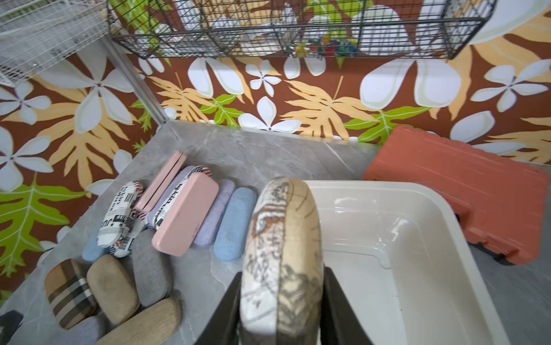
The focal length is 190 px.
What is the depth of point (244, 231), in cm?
42.6
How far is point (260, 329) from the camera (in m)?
0.06
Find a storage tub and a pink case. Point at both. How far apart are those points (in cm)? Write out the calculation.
Storage tub: at (387, 213), depth ≈ 29.1 cm
Pink case: at (175, 235), depth ≈ 38.6 cm
Difference across the image ≈ 37.3 cm
Depth difference = 38.6 - 29.1 = 9.5 cm
Distance = √(difference across the image² + depth difference²) = √(37.3² + 9.5²) = 38.5 cm
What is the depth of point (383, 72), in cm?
41.3
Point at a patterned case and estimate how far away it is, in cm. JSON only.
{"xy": [73, 304], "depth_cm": 38.2}
